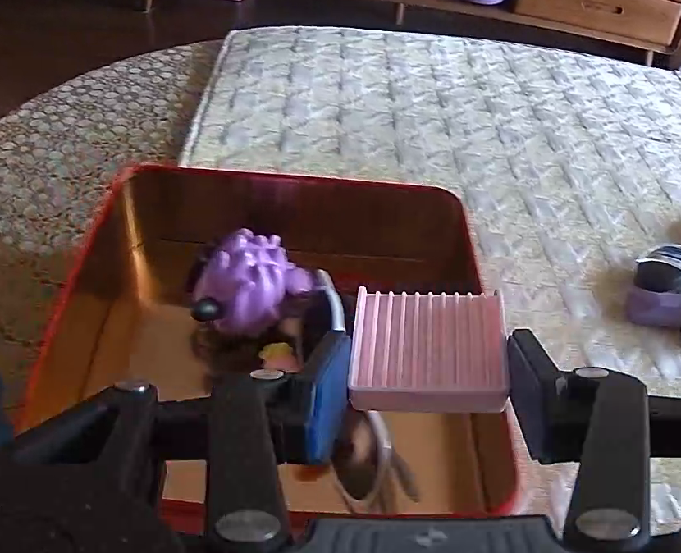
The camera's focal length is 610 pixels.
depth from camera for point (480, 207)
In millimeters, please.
410
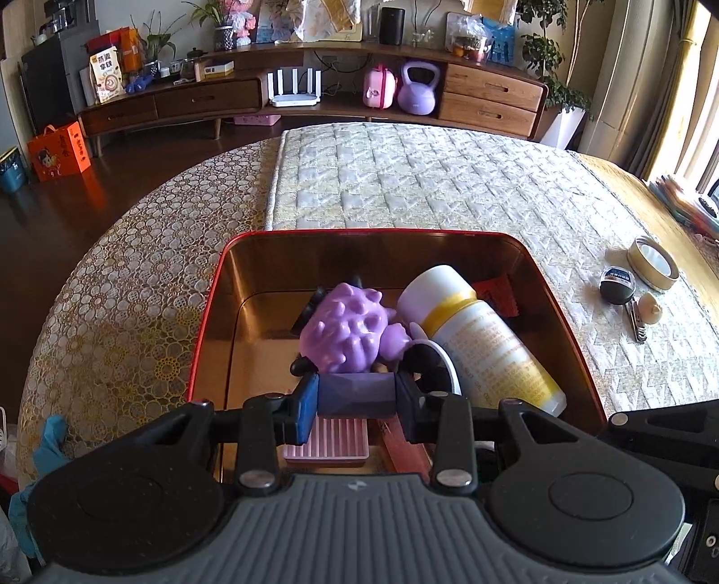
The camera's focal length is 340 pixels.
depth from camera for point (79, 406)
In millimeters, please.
166
